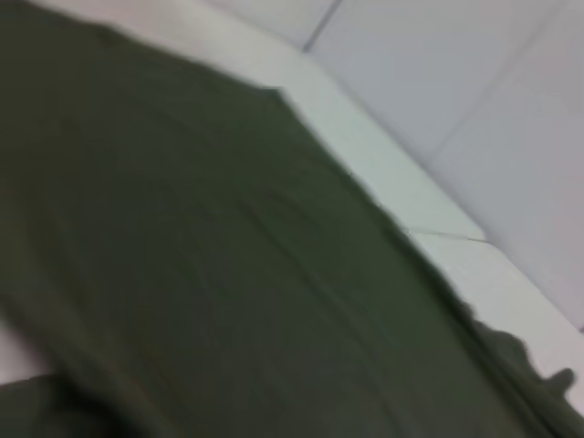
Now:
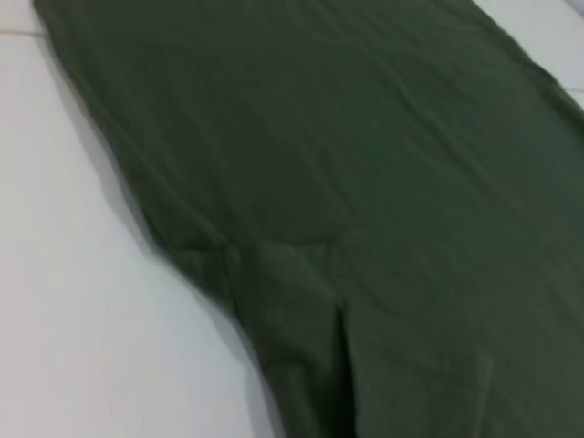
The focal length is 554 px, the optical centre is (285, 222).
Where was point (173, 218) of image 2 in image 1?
[39, 323]
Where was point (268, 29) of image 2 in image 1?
[153, 152]
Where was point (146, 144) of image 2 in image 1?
[20, 250]
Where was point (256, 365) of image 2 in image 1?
out of view
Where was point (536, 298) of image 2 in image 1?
[372, 409]
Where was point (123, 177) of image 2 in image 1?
out of view
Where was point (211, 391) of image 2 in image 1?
out of view
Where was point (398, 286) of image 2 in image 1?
[251, 394]
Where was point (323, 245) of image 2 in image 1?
[184, 353]
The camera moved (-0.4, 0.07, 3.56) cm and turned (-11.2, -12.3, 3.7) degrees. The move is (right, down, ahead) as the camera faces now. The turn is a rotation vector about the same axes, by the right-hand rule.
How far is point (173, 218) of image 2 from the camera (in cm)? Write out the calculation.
Match in image 1: (39, 323)
Lens distortion: small
Without the rotation = (39, 323) rotated by (11.2, 12.3, -3.7) degrees = (177, 221)
Parallax in x = 177 - 173 = 4 px, too small to triangulate
Depth ≈ 25.2 cm
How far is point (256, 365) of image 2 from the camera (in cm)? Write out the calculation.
Match in image 1: out of view, so can't triangulate
Depth ≈ 22.8 cm
